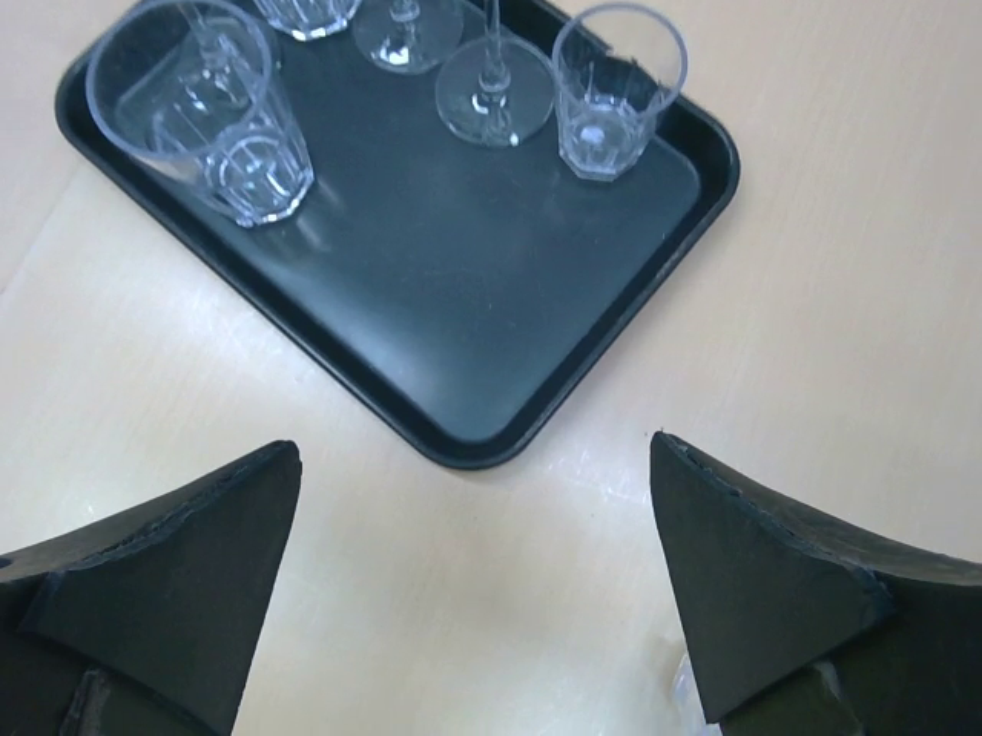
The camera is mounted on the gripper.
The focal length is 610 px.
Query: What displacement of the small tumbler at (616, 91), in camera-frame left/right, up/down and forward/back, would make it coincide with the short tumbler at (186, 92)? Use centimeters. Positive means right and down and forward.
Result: (-23.7, +0.3, -0.6)
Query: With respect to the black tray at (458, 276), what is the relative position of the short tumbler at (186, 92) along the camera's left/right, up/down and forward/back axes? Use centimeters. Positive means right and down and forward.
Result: (-14.9, -10.0, -1.0)
